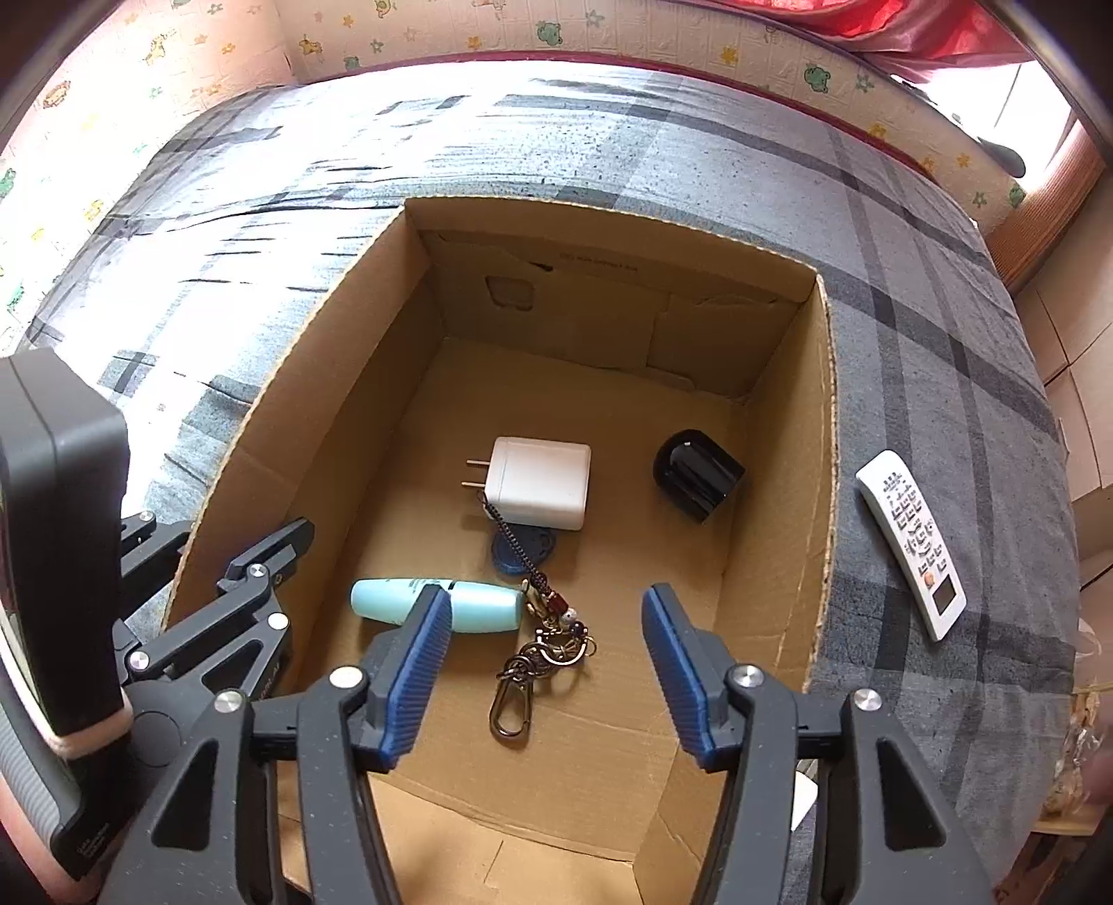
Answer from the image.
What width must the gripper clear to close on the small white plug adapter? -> Approximately 50mm.
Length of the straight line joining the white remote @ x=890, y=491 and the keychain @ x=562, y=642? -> Approximately 230mm.
